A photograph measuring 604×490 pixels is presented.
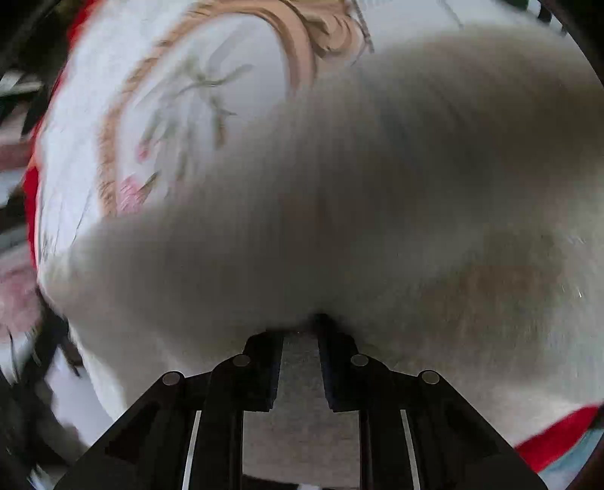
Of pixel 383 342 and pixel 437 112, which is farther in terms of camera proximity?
pixel 383 342

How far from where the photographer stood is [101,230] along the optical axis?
155 millimetres

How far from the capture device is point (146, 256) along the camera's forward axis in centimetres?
14.5

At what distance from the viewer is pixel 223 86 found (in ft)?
0.318

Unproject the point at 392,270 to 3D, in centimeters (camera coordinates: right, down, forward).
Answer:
(4.6, 0.7, 10.9)

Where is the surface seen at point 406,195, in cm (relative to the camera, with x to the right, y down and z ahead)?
(4.9, -2.8, 9.7)

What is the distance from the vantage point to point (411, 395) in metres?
0.062

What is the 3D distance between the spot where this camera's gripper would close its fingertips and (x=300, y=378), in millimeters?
39

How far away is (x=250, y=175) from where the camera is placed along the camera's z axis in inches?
4.39

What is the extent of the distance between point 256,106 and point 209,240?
0.077m

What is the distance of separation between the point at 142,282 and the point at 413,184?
0.622 ft

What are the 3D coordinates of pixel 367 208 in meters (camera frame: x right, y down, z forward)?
(0.031, -0.022, 0.104)

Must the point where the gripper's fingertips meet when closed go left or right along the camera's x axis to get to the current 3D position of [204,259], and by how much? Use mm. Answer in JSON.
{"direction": "left", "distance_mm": 58}

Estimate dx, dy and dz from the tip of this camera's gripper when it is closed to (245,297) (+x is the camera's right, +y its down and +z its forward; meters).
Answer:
(-0.032, -0.013, 0.003)

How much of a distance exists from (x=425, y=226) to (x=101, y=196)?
238 mm

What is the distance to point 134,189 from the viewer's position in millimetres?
134

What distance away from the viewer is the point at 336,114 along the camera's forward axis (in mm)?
93

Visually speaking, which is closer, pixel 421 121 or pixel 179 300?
pixel 421 121

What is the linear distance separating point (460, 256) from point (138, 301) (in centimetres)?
22.5

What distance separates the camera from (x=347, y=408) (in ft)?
0.216

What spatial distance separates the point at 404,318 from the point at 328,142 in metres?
0.096

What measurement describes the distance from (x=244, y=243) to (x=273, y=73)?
0.301ft

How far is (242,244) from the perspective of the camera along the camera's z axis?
0.406ft

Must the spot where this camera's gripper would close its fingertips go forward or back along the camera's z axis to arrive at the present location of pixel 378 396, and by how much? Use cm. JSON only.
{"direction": "back", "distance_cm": 7.0}

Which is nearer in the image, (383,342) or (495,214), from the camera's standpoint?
(495,214)
